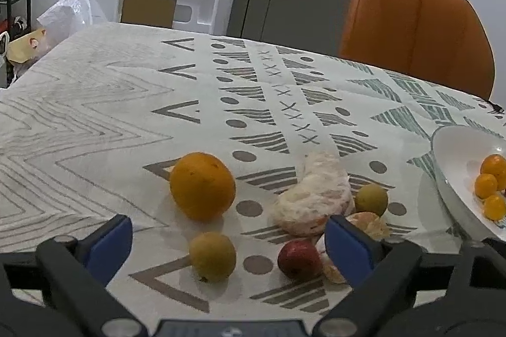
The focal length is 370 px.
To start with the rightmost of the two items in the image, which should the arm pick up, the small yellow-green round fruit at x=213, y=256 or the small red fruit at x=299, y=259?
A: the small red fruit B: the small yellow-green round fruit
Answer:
A
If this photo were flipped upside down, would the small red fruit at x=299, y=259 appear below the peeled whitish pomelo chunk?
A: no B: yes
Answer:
A
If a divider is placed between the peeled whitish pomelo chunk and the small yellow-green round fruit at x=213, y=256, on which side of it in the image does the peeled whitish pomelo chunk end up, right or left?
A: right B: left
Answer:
A
